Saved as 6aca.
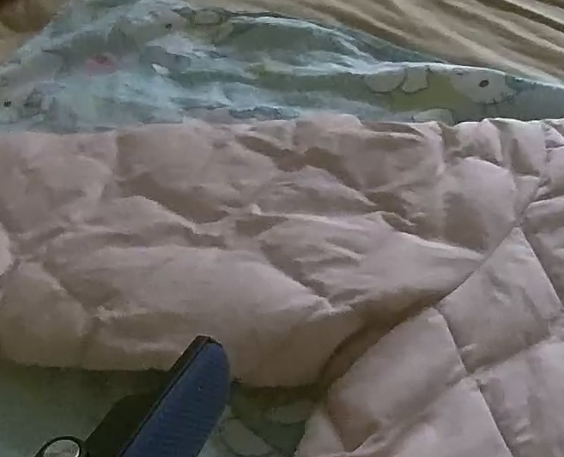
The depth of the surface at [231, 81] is 16.4 in.
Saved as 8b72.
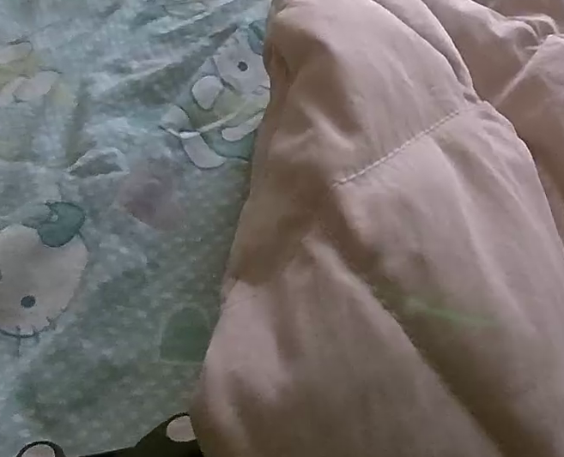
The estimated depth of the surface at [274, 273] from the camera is 3.7 in.
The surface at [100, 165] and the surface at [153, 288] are 3.0 in apart.
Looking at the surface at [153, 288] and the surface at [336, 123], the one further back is the surface at [153, 288].
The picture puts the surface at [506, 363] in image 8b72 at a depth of 2.9 in.
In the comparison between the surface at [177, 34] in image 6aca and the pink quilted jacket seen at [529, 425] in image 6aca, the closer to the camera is the pink quilted jacket seen at [529, 425] in image 6aca.
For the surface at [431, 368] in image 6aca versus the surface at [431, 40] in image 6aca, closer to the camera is the surface at [431, 368] in image 6aca.
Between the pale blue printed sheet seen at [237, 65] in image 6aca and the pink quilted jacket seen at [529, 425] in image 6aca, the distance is 13.7 in.
